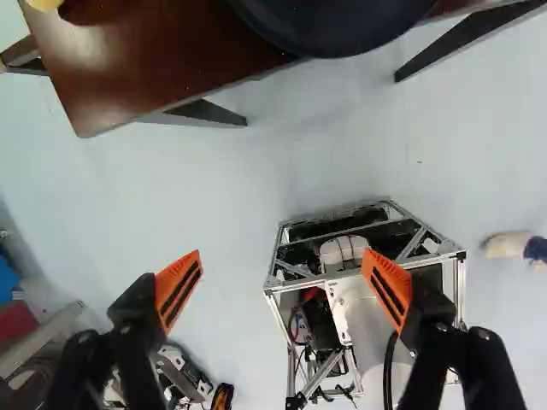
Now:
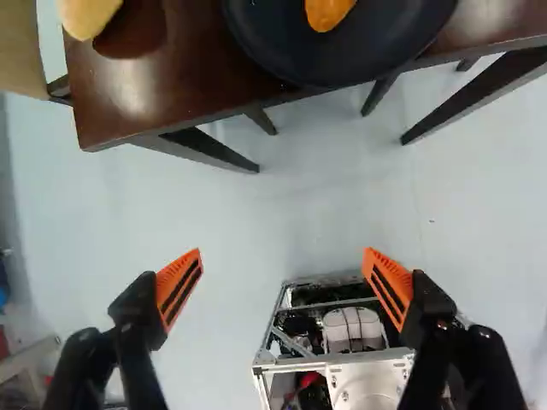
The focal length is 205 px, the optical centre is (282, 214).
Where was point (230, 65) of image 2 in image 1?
[226, 32]
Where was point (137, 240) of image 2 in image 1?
[134, 207]
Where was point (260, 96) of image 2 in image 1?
[259, 68]
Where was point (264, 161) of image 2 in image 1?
[251, 112]
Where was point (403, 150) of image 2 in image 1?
[395, 87]
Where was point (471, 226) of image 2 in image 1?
[456, 164]
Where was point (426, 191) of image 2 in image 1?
[417, 132]
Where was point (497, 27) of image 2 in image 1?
out of view
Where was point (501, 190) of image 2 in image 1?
[488, 126]
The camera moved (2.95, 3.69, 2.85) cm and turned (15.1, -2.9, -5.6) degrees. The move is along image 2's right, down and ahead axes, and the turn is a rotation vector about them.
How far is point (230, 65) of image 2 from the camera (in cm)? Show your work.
Match in image 1: (226, 32)
Lens distortion: small
With the camera's turn undone = (226, 32) rotated by (-15.1, 2.9, 5.6) degrees = (258, 110)
Parallax in y = 110 - 65 = 45 px
Pixels from centre = 110 - 214 = -104 px
Depth = (focal length * move down - pixels from centre * move ahead) / parallax = (205 * 3.69 - (-104) * 2.85) / 45 = (756.45 - (-296.4)) / 45 = 1052.85 / 45 = 23.4 cm
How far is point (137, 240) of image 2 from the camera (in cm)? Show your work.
Match in image 1: (134, 207)
Lens distortion: small
With the camera's turn undone = (134, 207) rotated by (-15.1, 2.9, 5.6) degrees = (146, 247)
Parallax in x = 146 - 137 = 9 px, too small to triangulate
Estimated depth ~ 107.9 cm
